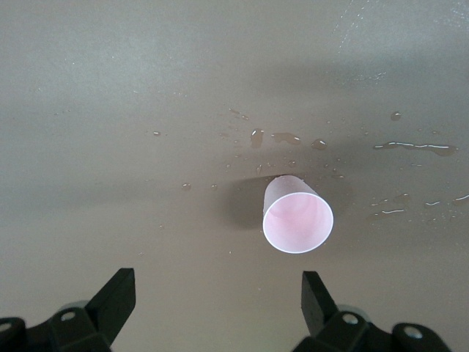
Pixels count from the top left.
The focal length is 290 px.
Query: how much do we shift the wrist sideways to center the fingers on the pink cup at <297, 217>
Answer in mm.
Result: 91 mm to the right.
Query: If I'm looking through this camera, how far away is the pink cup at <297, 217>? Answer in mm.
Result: 381 mm.
